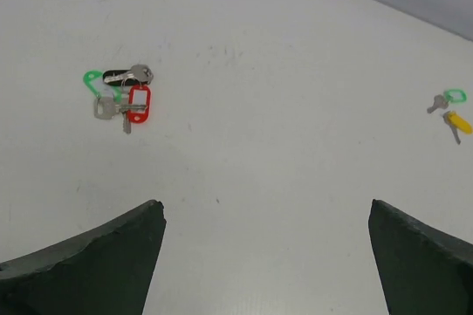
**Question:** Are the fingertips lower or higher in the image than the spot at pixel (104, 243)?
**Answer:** Higher

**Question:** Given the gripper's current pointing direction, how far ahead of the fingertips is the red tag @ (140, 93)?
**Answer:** About 21.7 cm

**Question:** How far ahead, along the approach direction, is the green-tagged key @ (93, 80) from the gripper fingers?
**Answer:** About 22.0 cm

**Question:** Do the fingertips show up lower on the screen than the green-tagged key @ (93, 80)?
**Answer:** Yes

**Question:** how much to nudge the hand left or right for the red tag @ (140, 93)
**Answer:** Left: 14.3 cm

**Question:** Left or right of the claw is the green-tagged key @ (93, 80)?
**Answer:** Left

